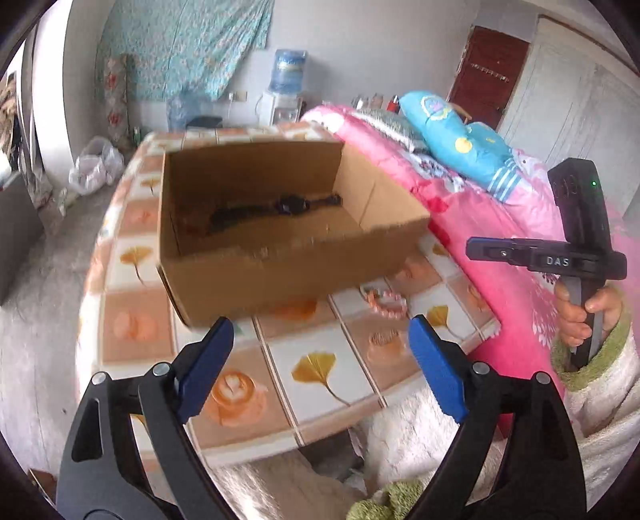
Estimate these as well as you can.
what is distance between the dark watch located at (280, 208) and the open cardboard box located at (280, 256)
=> 20.2 cm.
Which of these is closer to the viewer: the pink bed cover located at (480, 208) or the point at (197, 303)?
=> The point at (197, 303).
Please give distance of the pink bed cover located at (480, 208) from the blue pillow located at (460, 144).
=> 23.6 cm.
Guess how far the point at (337, 203) is from the lens.
=> 43.7 cm.
Which is the more distant of the blue pillow located at (460, 144) and the table located at (320, 376)?
=> The blue pillow.
What is the range offset of the point at (297, 165) behind the point at (131, 250)?
=> 12.1 cm.
